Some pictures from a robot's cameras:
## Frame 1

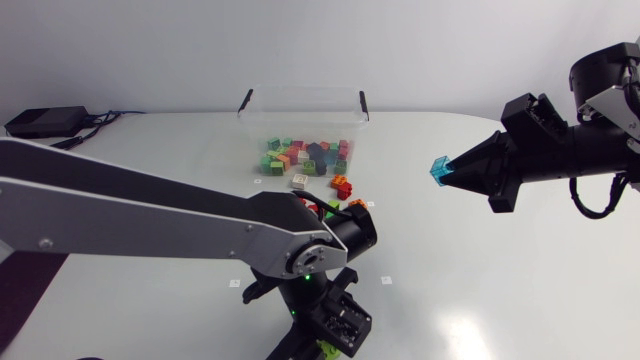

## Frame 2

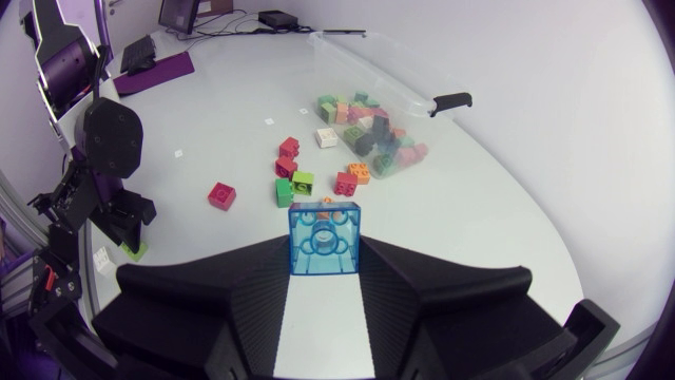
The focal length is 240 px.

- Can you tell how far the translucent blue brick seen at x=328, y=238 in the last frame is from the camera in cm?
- Close to 10.0 cm.
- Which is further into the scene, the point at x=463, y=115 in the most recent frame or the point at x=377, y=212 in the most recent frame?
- The point at x=463, y=115 in the most recent frame is the more distant one.
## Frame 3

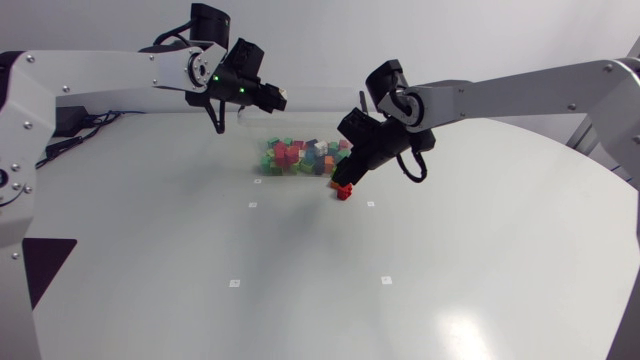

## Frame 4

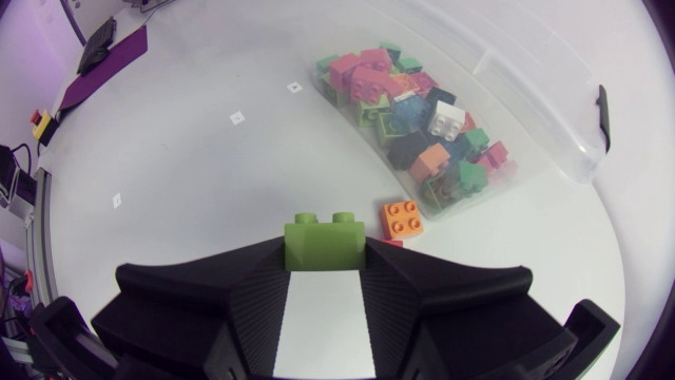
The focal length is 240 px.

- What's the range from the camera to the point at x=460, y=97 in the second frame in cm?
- It's 30.0 cm away.
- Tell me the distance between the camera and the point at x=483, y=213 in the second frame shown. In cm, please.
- The depth is 39.8 cm.
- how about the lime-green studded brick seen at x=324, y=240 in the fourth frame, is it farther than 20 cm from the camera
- no
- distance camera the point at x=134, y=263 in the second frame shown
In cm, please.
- About 25.1 cm.
